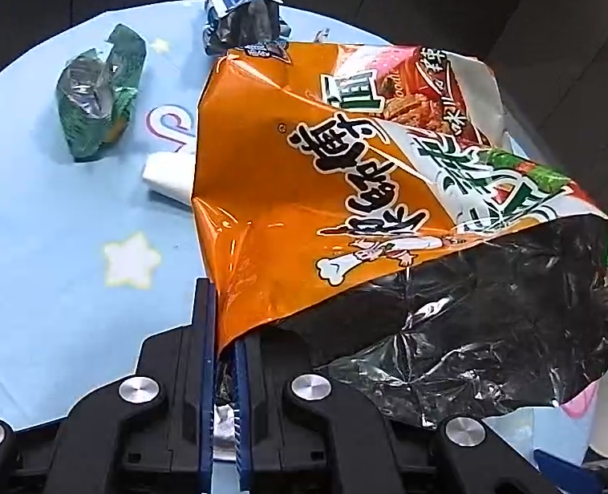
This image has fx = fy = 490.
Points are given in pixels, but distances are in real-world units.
distance from the spot at x=152, y=439 to the spot at x=456, y=289 is roughly eight centimetres
The distance between the lens and the spot at x=152, y=439 is eight centimetres.
distance from the spot at x=60, y=168 to the spot at x=313, y=330 is roughly twenty-seven centimetres
Relative to the camera, the spot at x=60, y=168 sits at a depth of thirty centimetres.
The front-to-back separation from the spot at x=313, y=330 back to the spot at x=319, y=102 is three centimetres.
The real-world distance between the spot at x=271, y=334 and the spot at x=319, y=102 is approximately seven centimetres.
